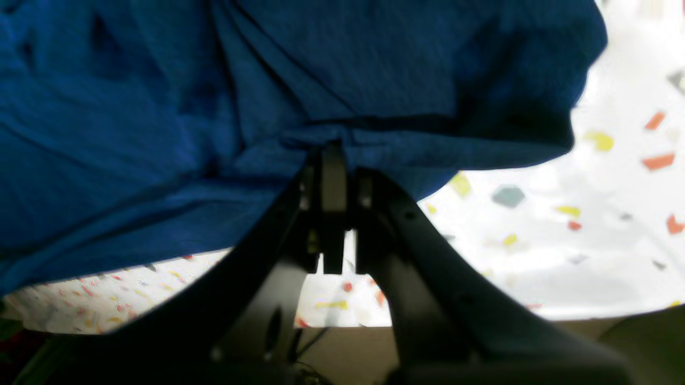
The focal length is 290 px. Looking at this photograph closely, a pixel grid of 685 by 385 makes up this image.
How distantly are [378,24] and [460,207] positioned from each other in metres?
0.099

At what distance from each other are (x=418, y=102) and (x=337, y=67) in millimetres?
35

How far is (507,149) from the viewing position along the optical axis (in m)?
0.114

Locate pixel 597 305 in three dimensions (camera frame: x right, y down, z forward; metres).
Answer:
(0.140, 0.062, 0.159)

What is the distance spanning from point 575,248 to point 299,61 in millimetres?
163

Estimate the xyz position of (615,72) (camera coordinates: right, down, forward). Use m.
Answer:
(0.102, -0.045, 0.108)

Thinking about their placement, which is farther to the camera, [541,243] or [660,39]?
[541,243]

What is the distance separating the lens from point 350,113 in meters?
0.124

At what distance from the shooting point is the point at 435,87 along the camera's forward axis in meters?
0.113

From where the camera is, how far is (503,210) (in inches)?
5.94

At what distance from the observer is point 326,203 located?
0.090 metres

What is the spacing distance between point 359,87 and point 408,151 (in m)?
0.032

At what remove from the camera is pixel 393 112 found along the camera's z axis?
0.396 feet

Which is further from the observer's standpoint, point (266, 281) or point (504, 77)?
point (504, 77)

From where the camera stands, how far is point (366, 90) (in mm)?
118

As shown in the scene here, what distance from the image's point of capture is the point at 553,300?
0.551ft

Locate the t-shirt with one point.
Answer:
(160,107)
